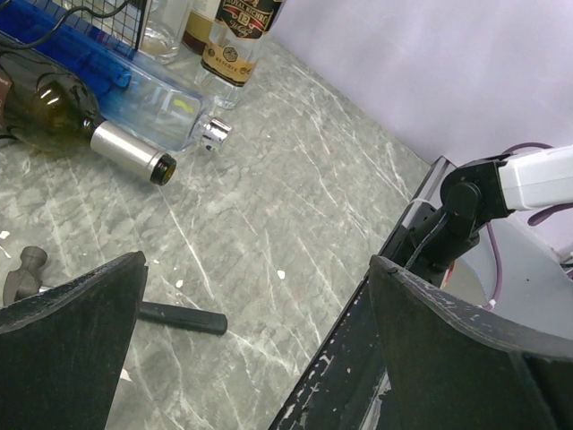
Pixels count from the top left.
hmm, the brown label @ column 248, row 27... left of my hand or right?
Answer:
The answer is left.
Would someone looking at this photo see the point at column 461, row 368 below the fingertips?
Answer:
Yes.
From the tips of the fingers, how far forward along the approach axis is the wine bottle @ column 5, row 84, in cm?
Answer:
Around 18.6 centimeters to go.
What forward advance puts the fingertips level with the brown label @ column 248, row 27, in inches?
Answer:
14.5 inches ahead.
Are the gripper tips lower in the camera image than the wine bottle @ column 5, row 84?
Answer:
Yes.
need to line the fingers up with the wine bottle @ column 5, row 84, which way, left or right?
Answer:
Hmm, left.
